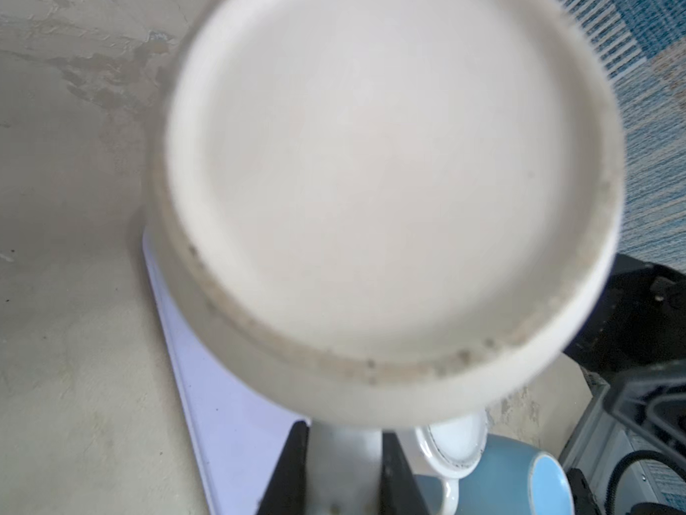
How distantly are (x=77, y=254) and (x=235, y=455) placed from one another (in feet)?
0.552

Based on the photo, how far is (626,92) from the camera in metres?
0.491

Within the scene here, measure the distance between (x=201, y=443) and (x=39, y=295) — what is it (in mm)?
134

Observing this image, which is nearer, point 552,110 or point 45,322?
point 552,110

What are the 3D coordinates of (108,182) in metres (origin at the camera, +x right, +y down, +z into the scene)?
(-0.176, -0.053, 0.254)

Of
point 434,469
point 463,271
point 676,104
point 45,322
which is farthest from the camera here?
point 676,104

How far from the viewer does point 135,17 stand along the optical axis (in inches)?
12.31

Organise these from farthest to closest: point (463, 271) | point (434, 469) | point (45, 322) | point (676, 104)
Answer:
1. point (676, 104)
2. point (434, 469)
3. point (45, 322)
4. point (463, 271)

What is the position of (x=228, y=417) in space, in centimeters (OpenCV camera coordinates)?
(-8.2, 10.8, 24.5)

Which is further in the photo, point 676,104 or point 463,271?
point 676,104

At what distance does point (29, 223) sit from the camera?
0.221 m

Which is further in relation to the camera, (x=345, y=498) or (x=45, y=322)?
(x=45, y=322)

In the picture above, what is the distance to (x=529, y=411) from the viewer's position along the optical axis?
443 mm

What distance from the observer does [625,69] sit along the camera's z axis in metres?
0.487

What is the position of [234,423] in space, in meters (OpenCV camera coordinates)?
(-0.078, 0.112, 0.246)

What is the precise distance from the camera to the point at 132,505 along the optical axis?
0.671ft

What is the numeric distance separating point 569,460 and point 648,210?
36.6 centimetres

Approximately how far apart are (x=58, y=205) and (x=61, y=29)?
0.149 metres

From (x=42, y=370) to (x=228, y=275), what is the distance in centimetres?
22.9

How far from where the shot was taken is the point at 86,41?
0.280 metres

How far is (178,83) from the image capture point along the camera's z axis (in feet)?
0.182

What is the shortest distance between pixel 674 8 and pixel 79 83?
704 mm

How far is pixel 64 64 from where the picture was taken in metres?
0.265
